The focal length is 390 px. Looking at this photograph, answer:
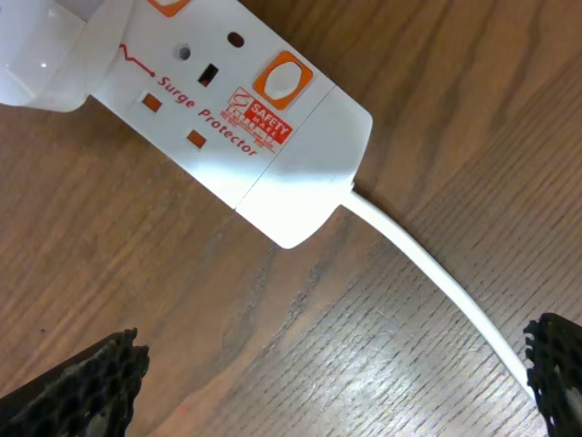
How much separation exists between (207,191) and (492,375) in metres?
0.17

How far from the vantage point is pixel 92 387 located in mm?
85

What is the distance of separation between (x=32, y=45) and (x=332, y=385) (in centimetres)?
18.3

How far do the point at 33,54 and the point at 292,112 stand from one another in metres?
0.09

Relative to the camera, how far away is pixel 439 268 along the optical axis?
176mm

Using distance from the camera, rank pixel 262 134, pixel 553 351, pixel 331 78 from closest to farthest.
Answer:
pixel 553 351 < pixel 262 134 < pixel 331 78

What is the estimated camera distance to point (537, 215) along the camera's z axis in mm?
176

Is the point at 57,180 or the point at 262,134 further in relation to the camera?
the point at 57,180

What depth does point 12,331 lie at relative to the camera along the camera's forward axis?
20.4 centimetres

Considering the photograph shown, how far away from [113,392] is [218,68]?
0.378 feet

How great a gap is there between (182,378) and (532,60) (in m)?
0.22

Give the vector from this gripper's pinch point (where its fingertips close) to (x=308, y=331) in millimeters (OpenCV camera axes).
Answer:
(2, 21, 98)

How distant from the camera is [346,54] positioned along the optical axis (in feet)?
0.57

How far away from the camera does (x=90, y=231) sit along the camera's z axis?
0.19m

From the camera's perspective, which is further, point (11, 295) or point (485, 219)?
point (11, 295)

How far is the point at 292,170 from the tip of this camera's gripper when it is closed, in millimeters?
81

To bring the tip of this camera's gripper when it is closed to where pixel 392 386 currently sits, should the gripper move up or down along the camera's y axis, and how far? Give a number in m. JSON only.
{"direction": "down", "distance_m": 0.050}

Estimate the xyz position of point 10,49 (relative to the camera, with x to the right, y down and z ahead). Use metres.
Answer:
(-0.085, -0.052, 0.126)

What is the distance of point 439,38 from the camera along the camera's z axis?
0.556 feet

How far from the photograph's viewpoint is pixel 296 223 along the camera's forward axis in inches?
6.28

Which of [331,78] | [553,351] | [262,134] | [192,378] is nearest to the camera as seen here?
[553,351]

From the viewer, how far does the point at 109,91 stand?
158 mm

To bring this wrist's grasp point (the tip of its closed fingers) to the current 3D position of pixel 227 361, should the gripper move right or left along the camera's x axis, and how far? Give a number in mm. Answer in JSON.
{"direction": "left", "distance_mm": 38}

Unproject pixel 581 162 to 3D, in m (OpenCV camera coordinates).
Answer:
(0.136, -0.026, 0.172)

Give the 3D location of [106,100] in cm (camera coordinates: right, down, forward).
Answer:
(-7.2, -4.6, 15.9)

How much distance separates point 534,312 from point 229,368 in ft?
0.50

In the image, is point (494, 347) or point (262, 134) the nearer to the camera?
point (262, 134)
